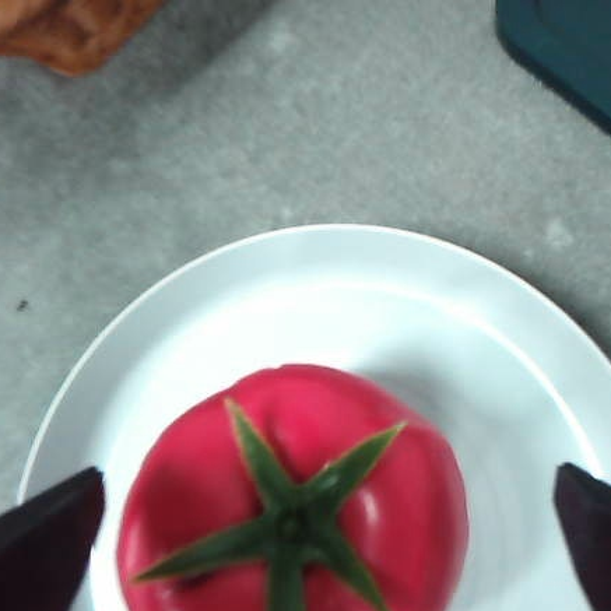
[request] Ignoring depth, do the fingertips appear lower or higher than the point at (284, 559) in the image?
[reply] higher
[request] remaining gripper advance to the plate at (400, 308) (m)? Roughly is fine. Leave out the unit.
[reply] 0.08
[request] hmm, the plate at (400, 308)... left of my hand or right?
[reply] right
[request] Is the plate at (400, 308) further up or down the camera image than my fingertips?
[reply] up
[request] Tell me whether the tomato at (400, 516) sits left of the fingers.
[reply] no
